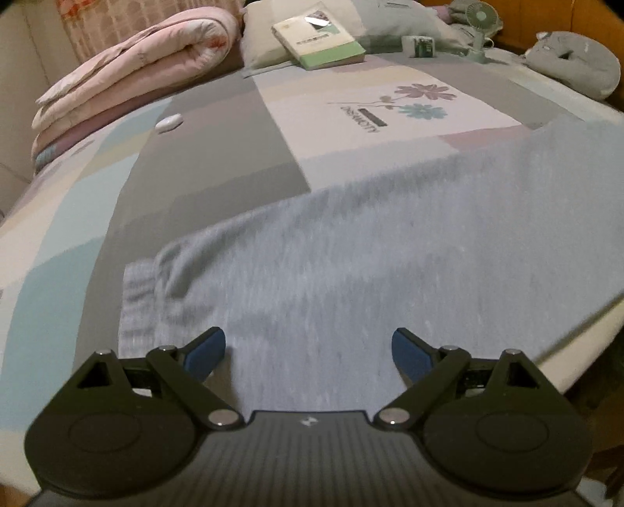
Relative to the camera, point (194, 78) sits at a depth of 72.8 centimeters.
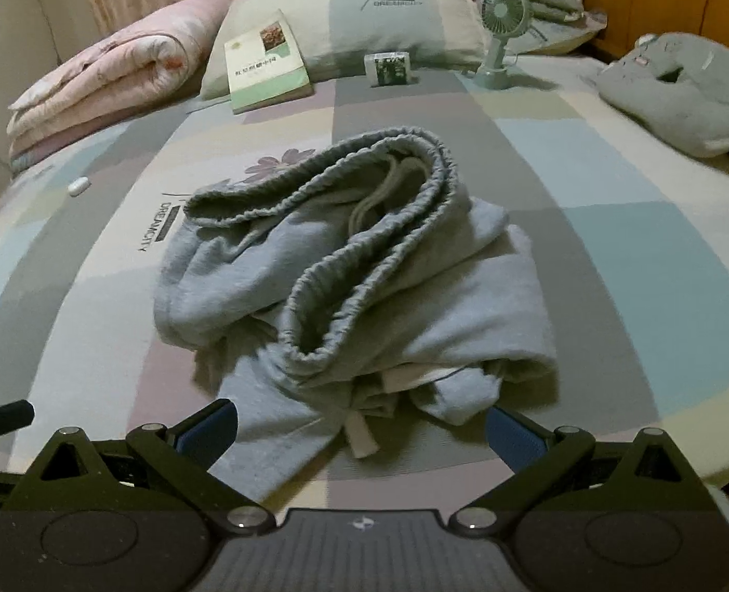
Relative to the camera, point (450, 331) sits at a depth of 21.0 centimeters.
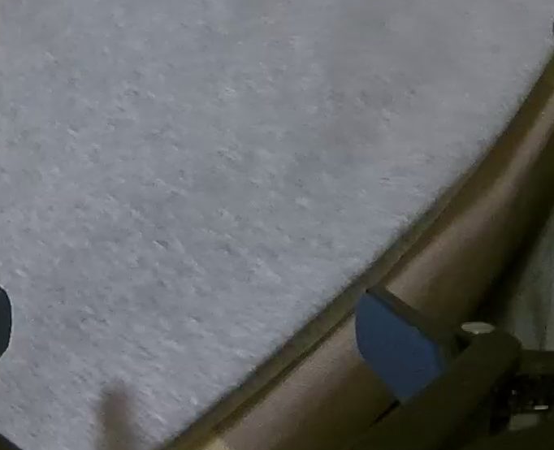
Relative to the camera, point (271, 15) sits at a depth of 31.0 centimeters.
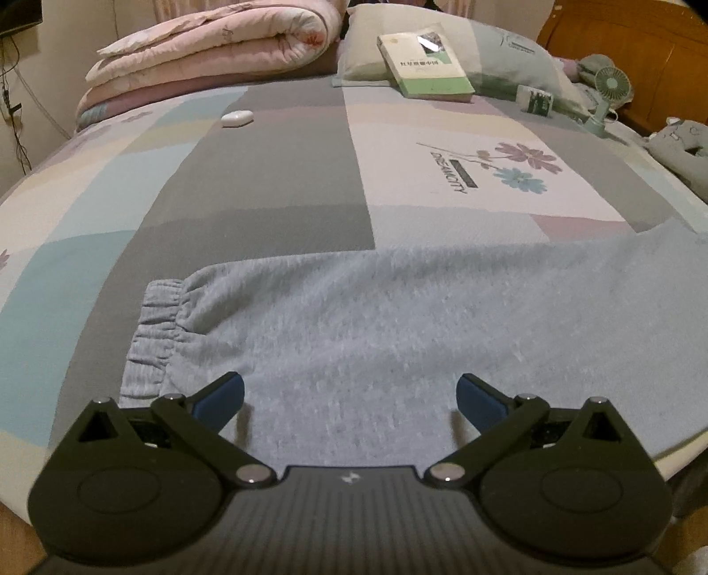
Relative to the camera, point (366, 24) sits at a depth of 66.5 centimeters.
